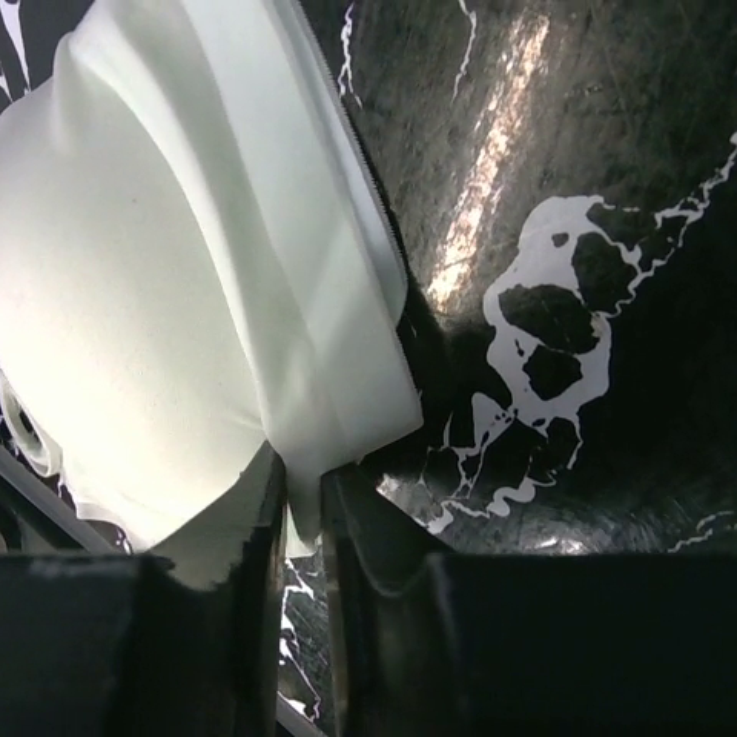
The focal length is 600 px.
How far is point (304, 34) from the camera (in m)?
0.11
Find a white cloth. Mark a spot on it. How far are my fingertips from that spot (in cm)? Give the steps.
Where the fingertips would meet: pixel (303, 453), depth ≈ 14.9 cm
White cloth: pixel (186, 307), depth ≈ 13.3 cm
Forward = object depth - fingertip depth = 13.3 - 14.9 = -1.6 cm
Right of the fingertips ≈ -2.6 cm
Down from the fingertips ≈ -3.4 cm
Distance = sqrt(forward^2 + right^2 + down^2) = sqrt((-1.6)^2 + (-2.6)^2 + (-3.4)^2) = 4.6 cm
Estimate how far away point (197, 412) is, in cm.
14.4
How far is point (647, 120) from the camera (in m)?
0.09
